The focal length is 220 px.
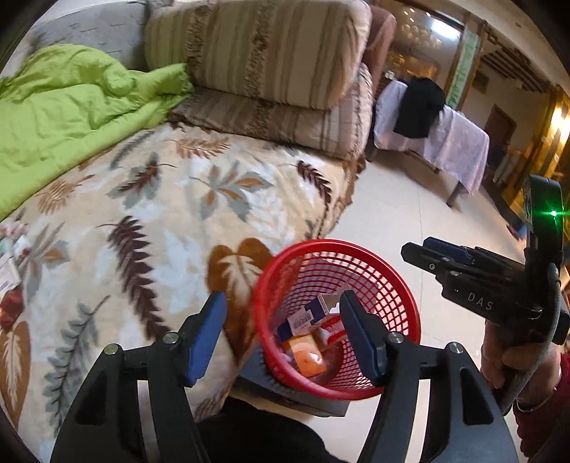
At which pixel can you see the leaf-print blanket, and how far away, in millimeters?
[178, 220], 279 millimeters

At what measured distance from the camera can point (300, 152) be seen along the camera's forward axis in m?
0.50

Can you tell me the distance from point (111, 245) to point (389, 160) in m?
2.21

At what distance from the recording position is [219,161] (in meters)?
0.41

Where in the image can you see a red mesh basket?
(335,320)

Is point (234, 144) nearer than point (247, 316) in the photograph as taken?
No

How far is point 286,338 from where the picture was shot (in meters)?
0.34

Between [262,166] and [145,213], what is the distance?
9.32 inches

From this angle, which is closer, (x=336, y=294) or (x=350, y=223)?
(x=336, y=294)

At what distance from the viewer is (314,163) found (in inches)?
18.48

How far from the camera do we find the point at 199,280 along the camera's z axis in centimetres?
22.7

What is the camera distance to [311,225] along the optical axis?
0.36m

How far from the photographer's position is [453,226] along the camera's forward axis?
4.352 ft

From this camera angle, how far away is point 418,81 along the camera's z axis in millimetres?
1135

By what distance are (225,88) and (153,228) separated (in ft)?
1.69

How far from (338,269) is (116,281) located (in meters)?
0.30

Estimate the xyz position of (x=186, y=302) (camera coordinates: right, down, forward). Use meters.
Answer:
(-0.102, 0.068, 0.206)

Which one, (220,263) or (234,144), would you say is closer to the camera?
(220,263)

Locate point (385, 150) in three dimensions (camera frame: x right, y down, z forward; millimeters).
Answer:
(1110, -940, 2066)
